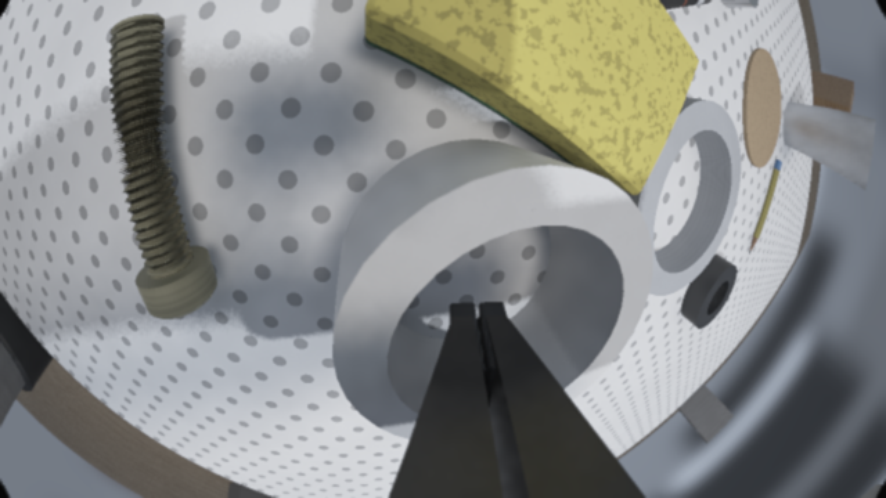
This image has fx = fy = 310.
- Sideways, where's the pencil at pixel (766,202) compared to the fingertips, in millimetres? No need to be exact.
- 295 mm right.
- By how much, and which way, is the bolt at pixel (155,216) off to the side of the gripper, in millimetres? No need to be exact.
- 99 mm left.
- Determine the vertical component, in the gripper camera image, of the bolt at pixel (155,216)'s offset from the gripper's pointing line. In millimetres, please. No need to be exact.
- 46 mm up.
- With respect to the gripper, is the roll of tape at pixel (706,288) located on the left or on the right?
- Right.
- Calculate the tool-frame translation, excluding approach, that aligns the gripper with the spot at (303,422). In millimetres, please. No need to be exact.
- 91 mm left and 88 mm down.
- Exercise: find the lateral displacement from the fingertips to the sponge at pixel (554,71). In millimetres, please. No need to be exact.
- 17 mm right.
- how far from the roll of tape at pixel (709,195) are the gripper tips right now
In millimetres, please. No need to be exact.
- 163 mm.
